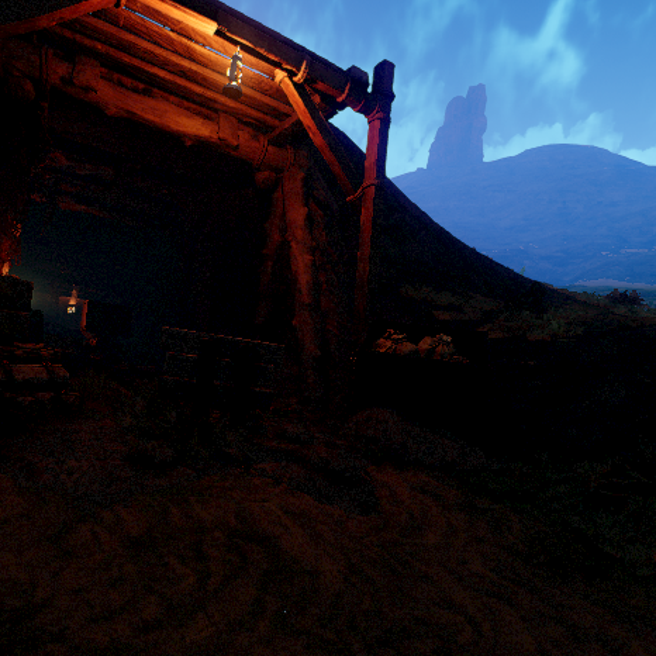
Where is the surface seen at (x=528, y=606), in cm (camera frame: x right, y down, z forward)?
(114, 160, 252)

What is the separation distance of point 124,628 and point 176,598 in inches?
13.2

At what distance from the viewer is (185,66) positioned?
648 cm

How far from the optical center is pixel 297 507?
304cm

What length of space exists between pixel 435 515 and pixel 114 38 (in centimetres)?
684

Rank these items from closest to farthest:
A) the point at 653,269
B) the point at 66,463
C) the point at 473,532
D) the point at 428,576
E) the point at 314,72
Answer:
the point at 428,576 → the point at 66,463 → the point at 473,532 → the point at 314,72 → the point at 653,269

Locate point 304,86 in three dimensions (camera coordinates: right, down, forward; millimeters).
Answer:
(-332, -3003, 6032)

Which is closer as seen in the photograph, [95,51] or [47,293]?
[95,51]

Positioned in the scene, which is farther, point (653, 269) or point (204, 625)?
point (653, 269)

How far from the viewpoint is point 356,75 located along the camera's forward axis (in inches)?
241

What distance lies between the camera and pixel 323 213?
8.47 metres

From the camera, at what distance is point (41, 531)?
218 centimetres

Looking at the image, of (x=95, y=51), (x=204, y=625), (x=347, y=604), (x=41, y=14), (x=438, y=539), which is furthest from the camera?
(x=95, y=51)

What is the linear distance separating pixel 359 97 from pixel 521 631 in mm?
6058

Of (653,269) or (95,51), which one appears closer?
(95,51)

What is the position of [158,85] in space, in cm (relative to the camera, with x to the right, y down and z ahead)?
(-257, -358, 695)

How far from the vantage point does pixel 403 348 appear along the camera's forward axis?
17.5 feet

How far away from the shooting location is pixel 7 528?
6.90ft

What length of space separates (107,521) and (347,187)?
5.30 metres

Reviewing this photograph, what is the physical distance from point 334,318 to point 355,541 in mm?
4673

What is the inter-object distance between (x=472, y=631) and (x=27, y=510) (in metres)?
2.46

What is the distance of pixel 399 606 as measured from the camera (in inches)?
89.4

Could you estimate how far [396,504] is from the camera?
12.3 ft
